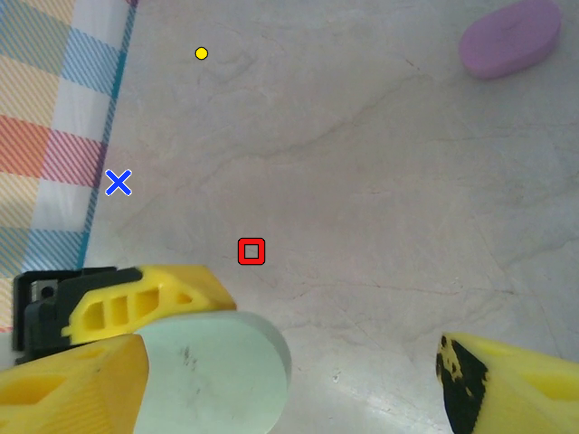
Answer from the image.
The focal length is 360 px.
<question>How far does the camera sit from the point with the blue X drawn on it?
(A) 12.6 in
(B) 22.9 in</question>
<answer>B</answer>
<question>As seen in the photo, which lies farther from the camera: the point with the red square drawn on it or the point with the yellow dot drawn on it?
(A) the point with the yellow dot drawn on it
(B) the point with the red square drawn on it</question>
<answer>A</answer>
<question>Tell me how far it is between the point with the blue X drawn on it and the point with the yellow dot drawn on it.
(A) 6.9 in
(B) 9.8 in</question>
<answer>B</answer>
